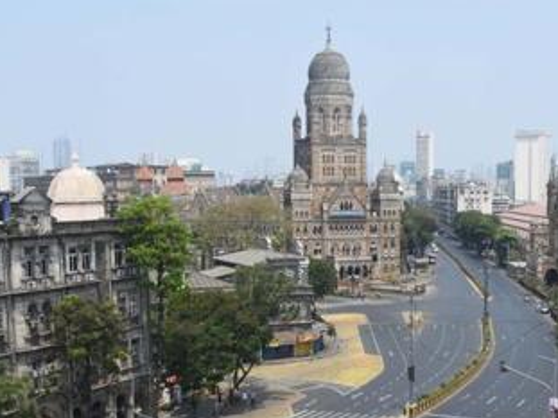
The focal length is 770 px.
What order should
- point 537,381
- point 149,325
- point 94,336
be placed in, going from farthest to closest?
point 537,381
point 149,325
point 94,336

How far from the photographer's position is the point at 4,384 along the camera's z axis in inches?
1696

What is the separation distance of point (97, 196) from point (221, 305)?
40.8 feet

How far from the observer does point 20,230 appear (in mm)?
49274

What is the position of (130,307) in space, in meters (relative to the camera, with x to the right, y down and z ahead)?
(-10.23, 6.91, 55.69)

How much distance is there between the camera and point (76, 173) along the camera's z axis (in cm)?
5870

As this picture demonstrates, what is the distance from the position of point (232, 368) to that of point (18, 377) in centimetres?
1833

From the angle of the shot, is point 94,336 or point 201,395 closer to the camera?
point 94,336

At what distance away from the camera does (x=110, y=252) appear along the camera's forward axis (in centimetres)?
5411

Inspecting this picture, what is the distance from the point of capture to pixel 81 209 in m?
57.3

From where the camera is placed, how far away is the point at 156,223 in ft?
179

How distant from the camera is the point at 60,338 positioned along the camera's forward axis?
48.8m

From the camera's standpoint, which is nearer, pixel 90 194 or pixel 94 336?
pixel 94 336

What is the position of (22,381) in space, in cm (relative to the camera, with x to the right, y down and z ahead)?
(-1388, 947, 4446)

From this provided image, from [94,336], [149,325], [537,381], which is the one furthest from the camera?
[537,381]

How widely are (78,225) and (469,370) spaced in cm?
3986

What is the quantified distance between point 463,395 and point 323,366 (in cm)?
1721

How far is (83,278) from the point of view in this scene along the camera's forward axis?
173 ft

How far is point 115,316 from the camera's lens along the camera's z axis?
164ft

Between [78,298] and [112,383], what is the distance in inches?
306

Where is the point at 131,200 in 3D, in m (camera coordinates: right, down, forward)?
(-10.31, -0.61, 57.03)

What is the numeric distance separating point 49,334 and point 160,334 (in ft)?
32.2

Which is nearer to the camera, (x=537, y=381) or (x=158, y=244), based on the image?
(x=158, y=244)
